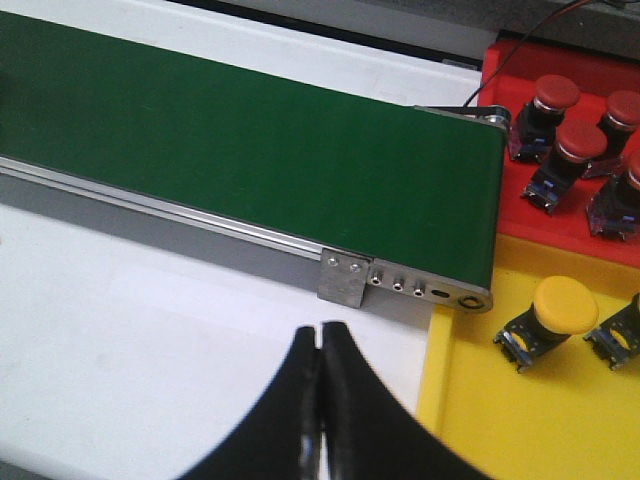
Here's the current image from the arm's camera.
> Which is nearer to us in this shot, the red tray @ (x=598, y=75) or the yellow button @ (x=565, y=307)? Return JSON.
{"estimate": "yellow button"}
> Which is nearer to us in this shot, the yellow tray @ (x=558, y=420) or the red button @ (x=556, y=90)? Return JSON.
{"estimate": "yellow tray"}
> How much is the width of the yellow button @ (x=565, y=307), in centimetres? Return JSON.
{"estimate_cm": 3.6}
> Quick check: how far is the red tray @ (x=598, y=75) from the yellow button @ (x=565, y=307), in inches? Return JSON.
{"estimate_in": 12.8}
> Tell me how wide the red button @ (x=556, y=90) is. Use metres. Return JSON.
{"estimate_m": 0.034}
